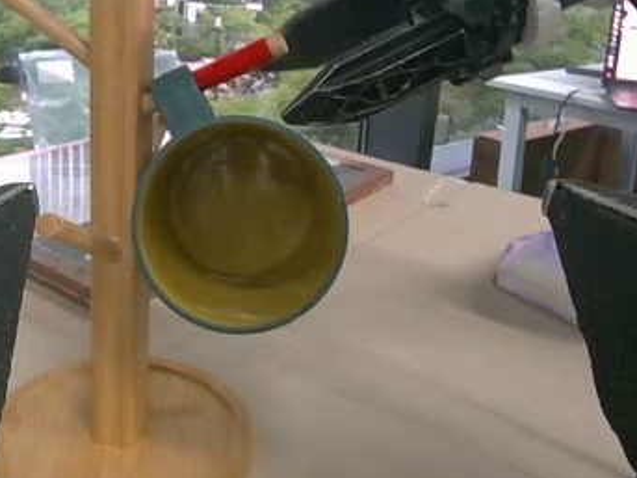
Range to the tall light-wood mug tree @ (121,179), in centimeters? 29 centimeters.
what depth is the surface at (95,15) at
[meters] 0.26 meters.
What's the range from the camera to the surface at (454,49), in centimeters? 29 centimeters.
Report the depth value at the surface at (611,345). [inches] 3 inches.
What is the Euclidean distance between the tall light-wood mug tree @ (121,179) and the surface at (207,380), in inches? 6 inches.
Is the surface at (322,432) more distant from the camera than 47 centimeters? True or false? False.
